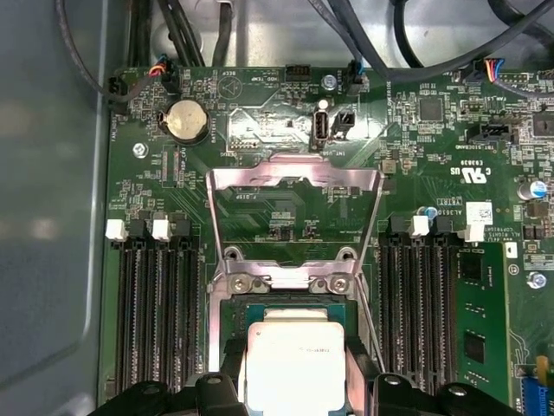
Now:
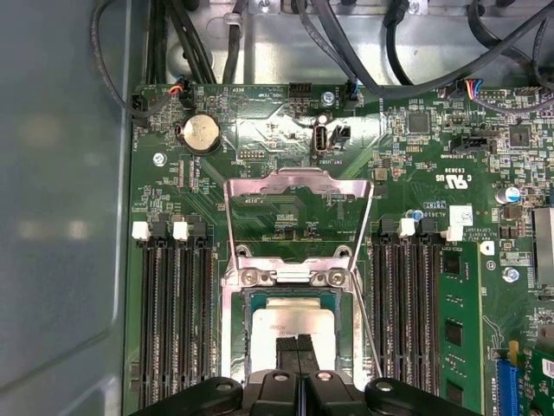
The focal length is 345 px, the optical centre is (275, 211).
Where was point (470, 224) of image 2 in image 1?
[490, 222]
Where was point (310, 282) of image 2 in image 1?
[309, 288]
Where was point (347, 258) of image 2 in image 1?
[351, 261]
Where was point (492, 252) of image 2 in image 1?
[514, 255]
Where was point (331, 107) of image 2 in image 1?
[333, 92]
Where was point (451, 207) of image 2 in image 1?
[468, 204]
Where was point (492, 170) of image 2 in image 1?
[513, 162]
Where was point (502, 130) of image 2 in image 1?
[525, 118]
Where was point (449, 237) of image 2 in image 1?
[468, 237]
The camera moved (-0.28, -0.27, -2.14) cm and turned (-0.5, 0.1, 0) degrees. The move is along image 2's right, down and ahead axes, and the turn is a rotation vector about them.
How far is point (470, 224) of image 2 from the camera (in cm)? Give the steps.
Match in image 1: (490, 222)
Lens distortion: small
Corrected for the turn = (490, 222) rotated by (0.5, -0.1, 0) degrees = (489, 219)
Parallax in x = 489 - 470 = 19 px
Pixels from centre = 489 - 275 = 214 px
Depth = (focal length × move right - pixels from centre × move ahead) / parallax = (345 × (-0.28) - 214 × (-2.14)) / 19 = (-96.6 - (-457.96)) / 19 = 361.36 / 19 = 19.0 cm
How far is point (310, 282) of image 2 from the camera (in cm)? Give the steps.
Match in image 1: (309, 288)
Lens distortion: small
Corrected for the turn = (309, 288) rotated by (0.5, -0.1, 0) degrees = (308, 285)
Parallax in y = 285 - 282 = 3 px, too small to triangulate
Depth by eye ≈ 18.2 cm
